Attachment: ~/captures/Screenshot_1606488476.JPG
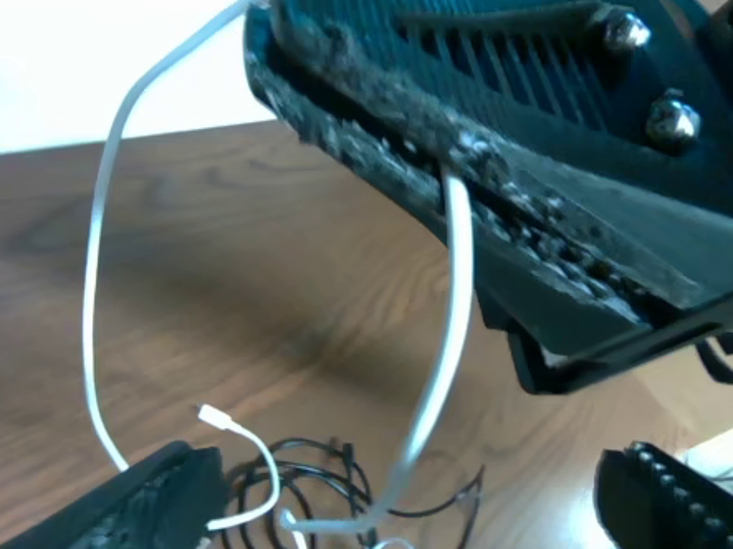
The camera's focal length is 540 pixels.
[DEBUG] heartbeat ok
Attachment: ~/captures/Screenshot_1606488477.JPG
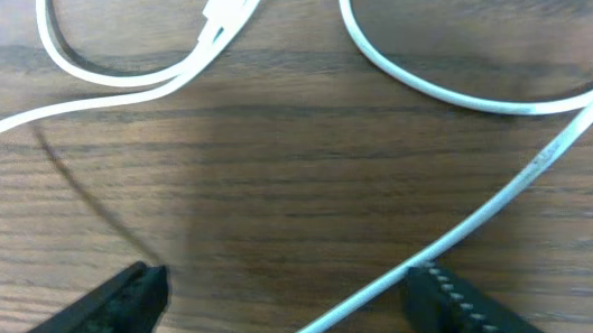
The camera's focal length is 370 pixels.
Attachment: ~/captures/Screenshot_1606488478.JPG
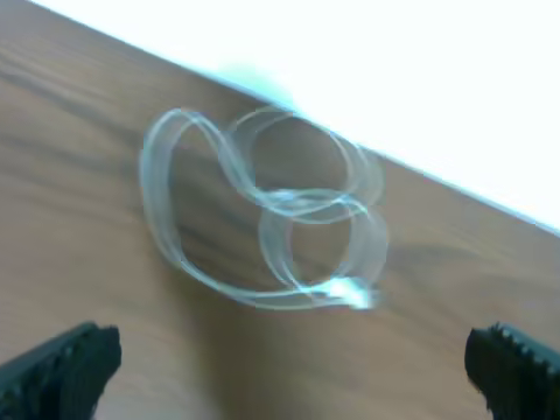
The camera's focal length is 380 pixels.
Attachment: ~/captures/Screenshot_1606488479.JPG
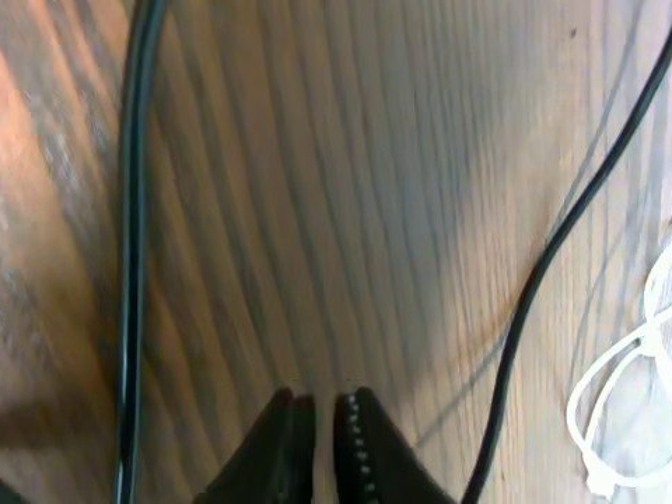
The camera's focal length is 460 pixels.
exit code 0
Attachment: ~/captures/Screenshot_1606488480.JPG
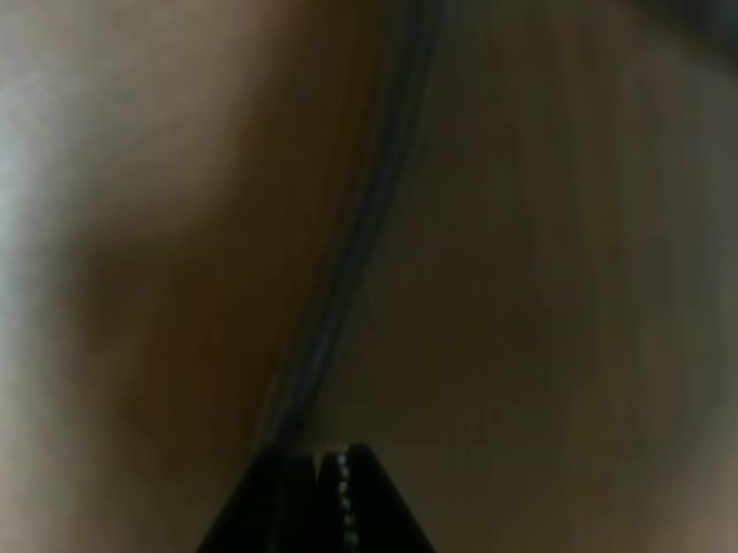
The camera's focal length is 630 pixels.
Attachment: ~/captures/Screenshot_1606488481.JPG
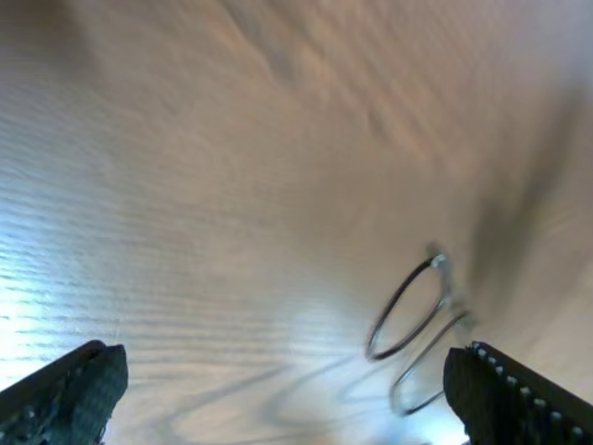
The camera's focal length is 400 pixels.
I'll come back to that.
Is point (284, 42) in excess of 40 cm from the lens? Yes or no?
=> No.
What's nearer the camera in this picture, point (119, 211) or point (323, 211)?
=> That would be point (119, 211).
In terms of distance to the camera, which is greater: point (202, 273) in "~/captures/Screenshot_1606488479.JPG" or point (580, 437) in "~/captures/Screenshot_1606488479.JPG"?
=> That would be point (580, 437) in "~/captures/Screenshot_1606488479.JPG".
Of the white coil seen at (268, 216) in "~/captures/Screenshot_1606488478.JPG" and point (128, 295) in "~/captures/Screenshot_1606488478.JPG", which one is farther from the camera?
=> The white coil seen at (268, 216) in "~/captures/Screenshot_1606488478.JPG" is the farther one.
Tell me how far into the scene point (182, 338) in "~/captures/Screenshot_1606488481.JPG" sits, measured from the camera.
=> Point (182, 338) in "~/captures/Screenshot_1606488481.JPG" sits about 23 cm away.
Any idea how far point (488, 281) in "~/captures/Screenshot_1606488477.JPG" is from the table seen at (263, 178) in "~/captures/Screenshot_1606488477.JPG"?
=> Roughly 7 cm in a straight line.
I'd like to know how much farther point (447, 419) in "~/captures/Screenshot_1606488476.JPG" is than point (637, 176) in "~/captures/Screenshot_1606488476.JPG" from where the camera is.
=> Point (447, 419) in "~/captures/Screenshot_1606488476.JPG" sits 55 cm further back.
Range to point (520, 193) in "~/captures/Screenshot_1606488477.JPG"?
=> 10 cm, roughly.
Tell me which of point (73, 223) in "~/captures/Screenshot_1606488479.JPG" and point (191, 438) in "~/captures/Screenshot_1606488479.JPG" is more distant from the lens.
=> Point (191, 438) in "~/captures/Screenshot_1606488479.JPG" is deeper.
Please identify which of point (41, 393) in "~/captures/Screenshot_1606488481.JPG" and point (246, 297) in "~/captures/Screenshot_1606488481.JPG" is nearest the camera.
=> Point (41, 393) in "~/captures/Screenshot_1606488481.JPG" is nearer.
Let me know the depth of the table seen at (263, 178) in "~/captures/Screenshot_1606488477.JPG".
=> It's about 12 cm away.
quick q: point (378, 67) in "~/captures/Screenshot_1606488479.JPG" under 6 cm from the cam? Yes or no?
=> No.
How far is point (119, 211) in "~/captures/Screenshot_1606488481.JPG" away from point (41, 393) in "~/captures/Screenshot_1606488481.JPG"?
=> About 12 cm, straight-line.
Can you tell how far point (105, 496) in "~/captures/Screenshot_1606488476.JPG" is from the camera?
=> Approximately 7 cm.
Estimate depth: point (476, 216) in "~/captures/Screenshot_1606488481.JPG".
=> Roughly 41 cm.
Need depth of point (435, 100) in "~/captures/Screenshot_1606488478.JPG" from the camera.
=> Maybe 29 cm.
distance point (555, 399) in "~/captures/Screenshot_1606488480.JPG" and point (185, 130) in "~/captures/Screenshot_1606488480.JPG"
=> 8 cm or so.
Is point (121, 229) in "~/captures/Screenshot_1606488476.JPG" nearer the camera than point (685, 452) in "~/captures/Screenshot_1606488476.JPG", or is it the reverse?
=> It's point (121, 229) in "~/captures/Screenshot_1606488476.JPG".
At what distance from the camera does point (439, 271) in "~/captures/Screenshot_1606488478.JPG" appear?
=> Somewhere near 34 cm.
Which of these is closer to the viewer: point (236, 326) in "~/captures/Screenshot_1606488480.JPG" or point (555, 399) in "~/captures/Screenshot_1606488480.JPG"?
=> Point (236, 326) in "~/captures/Screenshot_1606488480.JPG" is closer.
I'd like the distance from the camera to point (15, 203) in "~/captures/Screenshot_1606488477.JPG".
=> About 14 cm.
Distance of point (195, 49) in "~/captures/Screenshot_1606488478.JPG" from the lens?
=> Point (195, 49) in "~/captures/Screenshot_1606488478.JPG" sits about 32 cm away.
